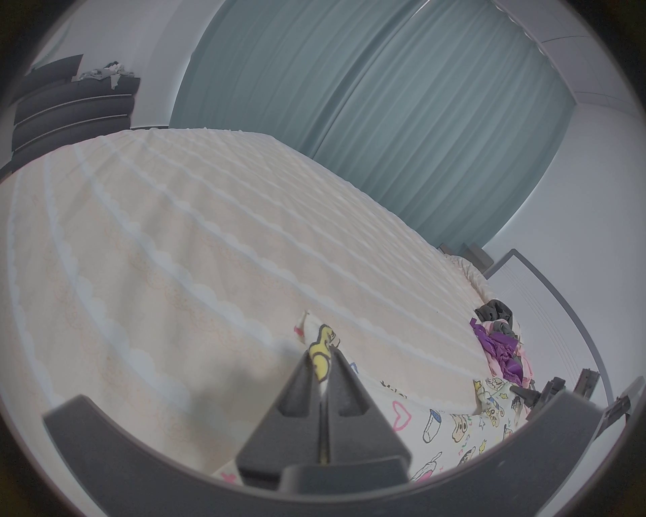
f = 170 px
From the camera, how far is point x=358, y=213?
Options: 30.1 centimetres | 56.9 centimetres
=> 56.9 centimetres
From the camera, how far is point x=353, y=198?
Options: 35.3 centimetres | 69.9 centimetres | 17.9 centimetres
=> 69.9 centimetres
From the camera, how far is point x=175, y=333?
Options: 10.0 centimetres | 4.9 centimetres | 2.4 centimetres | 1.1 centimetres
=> 10.0 centimetres
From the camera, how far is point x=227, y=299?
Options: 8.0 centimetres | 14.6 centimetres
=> 14.6 centimetres
